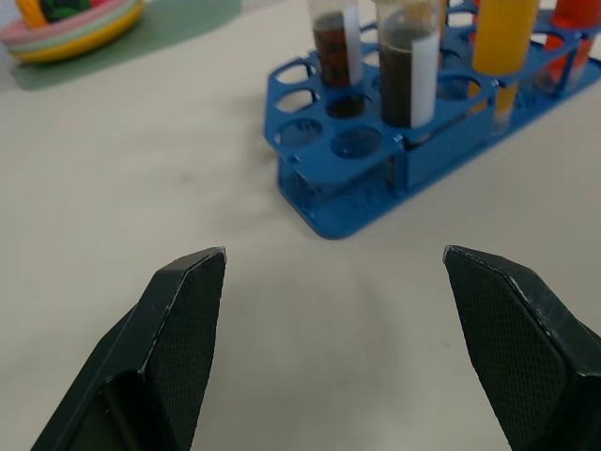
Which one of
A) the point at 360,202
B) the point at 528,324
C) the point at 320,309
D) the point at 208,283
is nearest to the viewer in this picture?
the point at 528,324

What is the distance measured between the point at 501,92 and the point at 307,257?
15.3cm

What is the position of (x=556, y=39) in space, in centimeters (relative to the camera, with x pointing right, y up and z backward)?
(16.2, 11.9, -23.2)

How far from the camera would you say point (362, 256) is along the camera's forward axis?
0.202 meters

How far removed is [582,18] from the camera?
0.226 meters

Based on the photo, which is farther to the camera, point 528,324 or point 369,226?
point 369,226

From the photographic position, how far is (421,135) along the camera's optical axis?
0.196 m

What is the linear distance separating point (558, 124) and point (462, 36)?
8.6 cm

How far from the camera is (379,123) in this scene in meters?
0.208

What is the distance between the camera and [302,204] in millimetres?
231

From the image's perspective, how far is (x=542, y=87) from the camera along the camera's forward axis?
0.260 meters

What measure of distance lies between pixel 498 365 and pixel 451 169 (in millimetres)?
174

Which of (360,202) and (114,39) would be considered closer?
(360,202)

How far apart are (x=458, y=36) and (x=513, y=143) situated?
82 mm

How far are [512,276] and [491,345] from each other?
0.053 feet

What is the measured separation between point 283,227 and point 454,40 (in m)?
0.170

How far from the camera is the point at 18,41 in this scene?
0.481m

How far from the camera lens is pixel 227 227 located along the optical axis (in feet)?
0.766

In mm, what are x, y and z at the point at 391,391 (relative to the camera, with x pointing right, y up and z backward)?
(36, -64, -145)

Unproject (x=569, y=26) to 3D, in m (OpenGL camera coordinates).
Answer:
(0.169, 0.126, -0.231)

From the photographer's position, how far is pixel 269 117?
0.234m

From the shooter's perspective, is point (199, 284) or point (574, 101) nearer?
point (199, 284)

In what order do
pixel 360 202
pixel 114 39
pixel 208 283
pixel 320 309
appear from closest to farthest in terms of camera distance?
1. pixel 208 283
2. pixel 320 309
3. pixel 360 202
4. pixel 114 39
